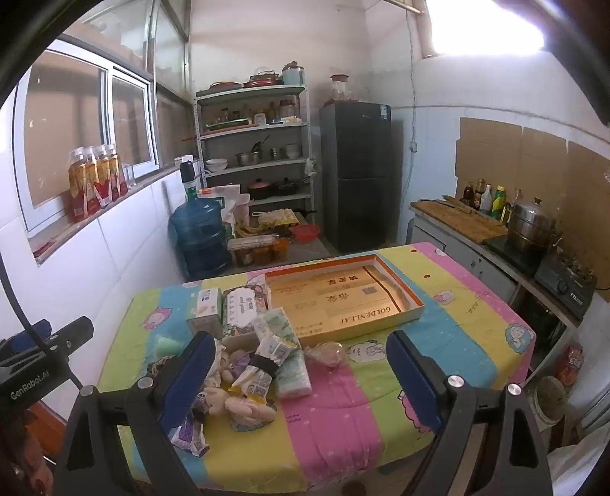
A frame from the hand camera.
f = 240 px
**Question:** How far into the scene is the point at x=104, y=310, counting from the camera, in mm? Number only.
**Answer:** 423

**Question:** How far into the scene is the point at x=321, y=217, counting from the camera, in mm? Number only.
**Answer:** 2594

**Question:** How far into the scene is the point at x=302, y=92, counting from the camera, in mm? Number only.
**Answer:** 1796

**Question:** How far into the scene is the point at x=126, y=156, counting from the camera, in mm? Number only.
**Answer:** 803

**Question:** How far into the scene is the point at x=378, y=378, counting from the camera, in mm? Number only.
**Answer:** 334

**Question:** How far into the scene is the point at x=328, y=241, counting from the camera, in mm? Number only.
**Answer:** 2584

